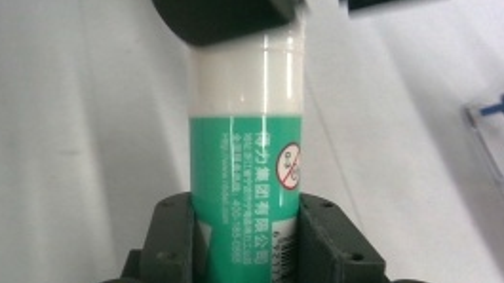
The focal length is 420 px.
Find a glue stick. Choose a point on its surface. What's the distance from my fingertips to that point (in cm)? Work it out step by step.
Where the fingertips would meet: at (239, 228), depth ≈ 11.2 cm
Glue stick: at (248, 69), depth ≈ 7.6 cm
Forward = object depth - fingertip depth = 7.6 - 11.2 = -3.6 cm
Right of the fingertips ≈ -0.1 cm
Down from the fingertips ≈ -3.1 cm
Distance = √(forward² + right² + down²) = √((-3.6)² + (-0.1)² + (-3.1)²) = 4.8 cm
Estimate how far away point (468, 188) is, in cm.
17.8
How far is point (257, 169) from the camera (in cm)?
7.7
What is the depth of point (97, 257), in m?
0.130
